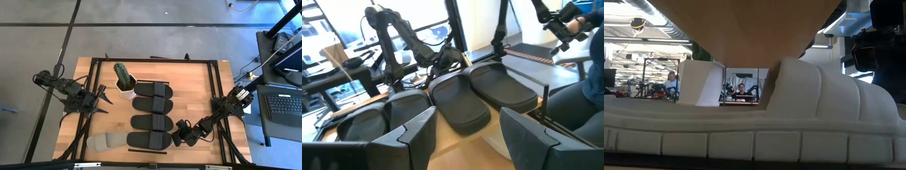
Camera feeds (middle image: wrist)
Question: Please say distance from gripper finger tip until the black slides near (462, 104).
[A] 127 mm [B] 195 mm [C] 298 mm
Answer: [B] 195 mm

